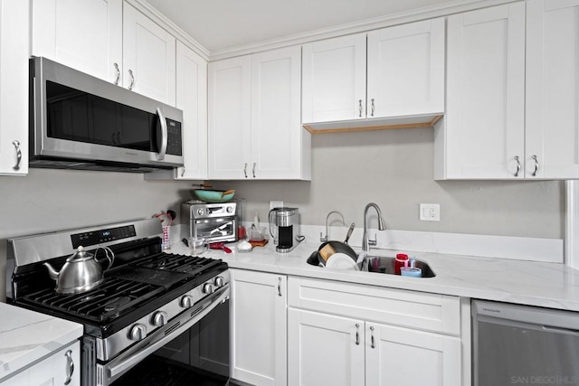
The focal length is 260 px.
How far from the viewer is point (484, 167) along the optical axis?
1.52m

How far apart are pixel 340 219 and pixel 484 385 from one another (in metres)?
1.22

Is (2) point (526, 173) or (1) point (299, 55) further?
(1) point (299, 55)

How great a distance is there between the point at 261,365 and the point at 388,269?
1025 millimetres

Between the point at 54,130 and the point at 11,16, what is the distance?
420mm

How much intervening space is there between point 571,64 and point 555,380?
1.51m

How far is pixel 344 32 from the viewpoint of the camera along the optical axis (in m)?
1.78

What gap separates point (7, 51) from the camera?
0.97 metres

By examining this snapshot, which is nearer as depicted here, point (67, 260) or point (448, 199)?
point (67, 260)

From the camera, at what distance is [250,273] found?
1.66 metres

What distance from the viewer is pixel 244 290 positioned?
5.50 ft

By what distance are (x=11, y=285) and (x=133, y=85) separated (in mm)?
1127

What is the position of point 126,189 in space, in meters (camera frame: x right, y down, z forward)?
(-1.10, -0.02, 1.78)

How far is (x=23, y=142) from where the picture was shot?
3.33 feet

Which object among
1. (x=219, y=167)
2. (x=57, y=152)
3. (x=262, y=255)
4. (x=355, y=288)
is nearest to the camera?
(x=57, y=152)

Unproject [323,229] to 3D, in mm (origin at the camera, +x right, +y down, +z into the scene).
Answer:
(273, 291, 2127)

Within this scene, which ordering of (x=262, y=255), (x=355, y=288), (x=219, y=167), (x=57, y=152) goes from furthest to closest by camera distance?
(x=219, y=167) > (x=262, y=255) > (x=355, y=288) > (x=57, y=152)

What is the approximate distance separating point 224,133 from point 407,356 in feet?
6.21

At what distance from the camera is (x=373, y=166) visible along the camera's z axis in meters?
2.01

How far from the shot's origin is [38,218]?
1.34 metres

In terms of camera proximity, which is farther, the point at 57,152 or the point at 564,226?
the point at 564,226

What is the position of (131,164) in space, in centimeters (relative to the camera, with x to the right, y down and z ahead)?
(-87, -16, 145)

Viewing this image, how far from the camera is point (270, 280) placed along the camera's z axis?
161cm
